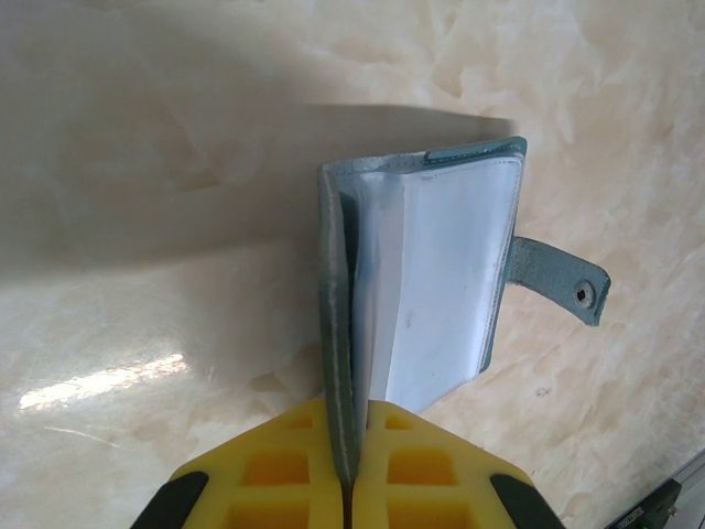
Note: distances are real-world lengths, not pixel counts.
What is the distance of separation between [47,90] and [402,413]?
9.9cm

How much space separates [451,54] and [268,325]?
10.5cm

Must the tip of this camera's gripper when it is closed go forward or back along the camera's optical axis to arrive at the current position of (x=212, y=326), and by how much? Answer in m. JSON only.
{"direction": "forward", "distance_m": 0.034}

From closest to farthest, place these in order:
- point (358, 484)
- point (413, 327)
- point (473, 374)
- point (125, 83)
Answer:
point (358, 484) < point (125, 83) < point (413, 327) < point (473, 374)

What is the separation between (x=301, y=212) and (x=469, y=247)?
5.8 cm

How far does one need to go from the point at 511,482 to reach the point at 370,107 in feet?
0.346

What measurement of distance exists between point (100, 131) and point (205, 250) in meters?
0.038

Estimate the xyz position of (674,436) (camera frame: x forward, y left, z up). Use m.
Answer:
(0.423, -0.325, -0.166)

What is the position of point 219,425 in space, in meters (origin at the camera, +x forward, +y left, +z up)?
(0.141, 0.041, -0.051)

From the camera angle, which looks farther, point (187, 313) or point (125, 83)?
point (187, 313)

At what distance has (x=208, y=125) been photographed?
0.355ft

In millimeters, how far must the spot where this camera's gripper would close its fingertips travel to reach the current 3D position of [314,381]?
64

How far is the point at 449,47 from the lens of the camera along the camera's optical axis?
0.450ft

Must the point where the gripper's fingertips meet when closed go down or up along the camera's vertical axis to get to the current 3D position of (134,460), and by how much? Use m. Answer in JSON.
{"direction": "down", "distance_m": 0.024}

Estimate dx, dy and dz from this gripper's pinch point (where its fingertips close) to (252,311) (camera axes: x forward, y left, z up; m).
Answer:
(0.039, 0.029, 0.021)

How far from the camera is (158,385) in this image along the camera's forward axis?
0.125 m

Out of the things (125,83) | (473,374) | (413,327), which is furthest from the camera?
(473,374)

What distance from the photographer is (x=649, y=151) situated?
0.723 feet

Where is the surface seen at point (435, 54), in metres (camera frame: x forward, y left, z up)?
(0.135, -0.028, 0.067)

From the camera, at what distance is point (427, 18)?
129mm

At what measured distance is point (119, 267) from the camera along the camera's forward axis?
109 millimetres

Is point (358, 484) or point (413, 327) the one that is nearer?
point (358, 484)

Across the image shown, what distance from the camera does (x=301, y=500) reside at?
59 millimetres

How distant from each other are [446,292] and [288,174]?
0.066 m

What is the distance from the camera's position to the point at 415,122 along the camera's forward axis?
140 millimetres

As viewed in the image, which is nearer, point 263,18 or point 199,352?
point 263,18

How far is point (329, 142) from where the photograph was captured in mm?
127
